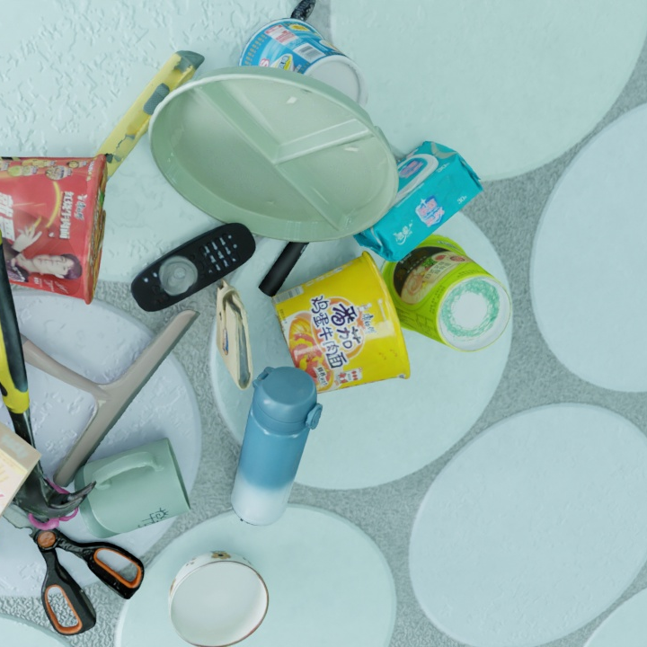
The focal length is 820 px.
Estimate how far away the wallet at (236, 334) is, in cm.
82.1
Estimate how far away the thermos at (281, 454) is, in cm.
84.2
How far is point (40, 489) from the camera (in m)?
0.86
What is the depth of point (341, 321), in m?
0.79
